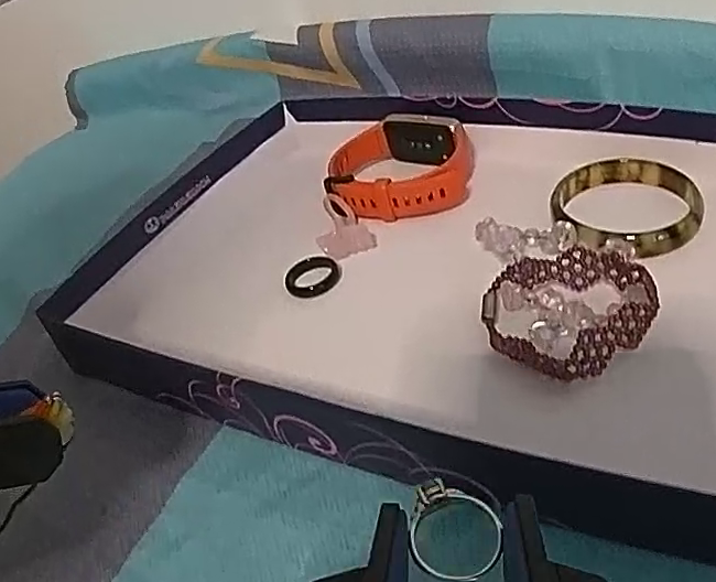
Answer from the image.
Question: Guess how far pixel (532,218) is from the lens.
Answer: 10.5 inches

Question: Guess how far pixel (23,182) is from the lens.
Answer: 19.9 inches

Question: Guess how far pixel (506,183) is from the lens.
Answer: 11.5 inches

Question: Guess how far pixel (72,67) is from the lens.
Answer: 24.9 inches

